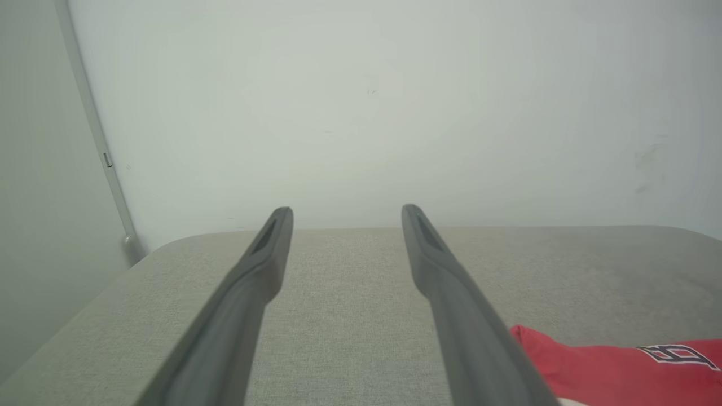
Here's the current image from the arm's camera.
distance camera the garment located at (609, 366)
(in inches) Approx. 9.6 in
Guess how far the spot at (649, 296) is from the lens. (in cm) Approx. 33.6 cm
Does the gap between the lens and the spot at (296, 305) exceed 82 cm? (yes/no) No
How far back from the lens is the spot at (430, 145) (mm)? Approx. 684 mm
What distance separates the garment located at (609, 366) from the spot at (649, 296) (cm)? Approx. 17.0 cm
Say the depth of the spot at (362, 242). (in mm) Approx. 479 mm
